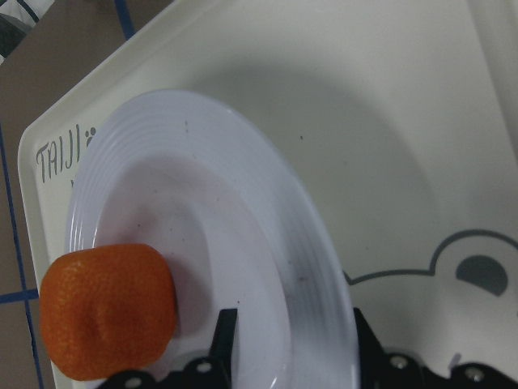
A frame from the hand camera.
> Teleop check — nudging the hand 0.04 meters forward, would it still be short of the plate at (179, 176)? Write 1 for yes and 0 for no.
0
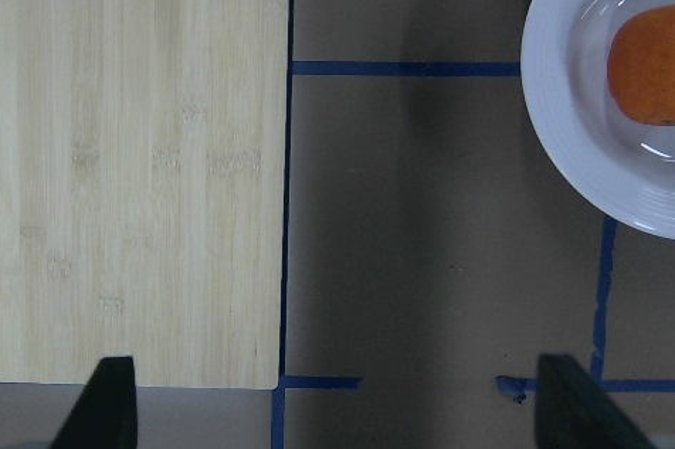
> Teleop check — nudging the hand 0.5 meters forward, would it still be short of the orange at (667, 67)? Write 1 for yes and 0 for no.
0
